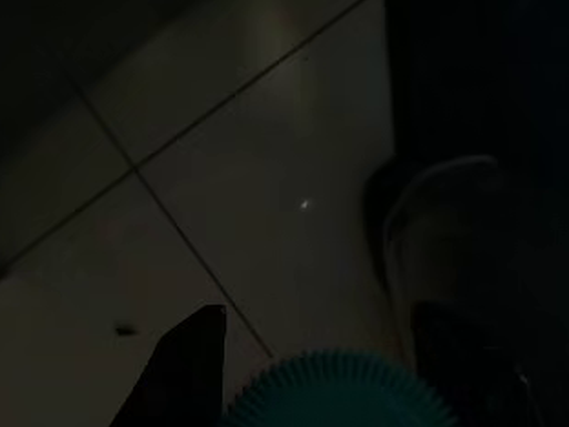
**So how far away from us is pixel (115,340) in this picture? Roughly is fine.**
about 26 inches

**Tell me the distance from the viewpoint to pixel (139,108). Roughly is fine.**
about 25 inches

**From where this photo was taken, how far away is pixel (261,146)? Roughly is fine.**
about 25 inches

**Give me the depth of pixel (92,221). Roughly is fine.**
about 25 inches

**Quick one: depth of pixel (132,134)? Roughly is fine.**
about 25 inches

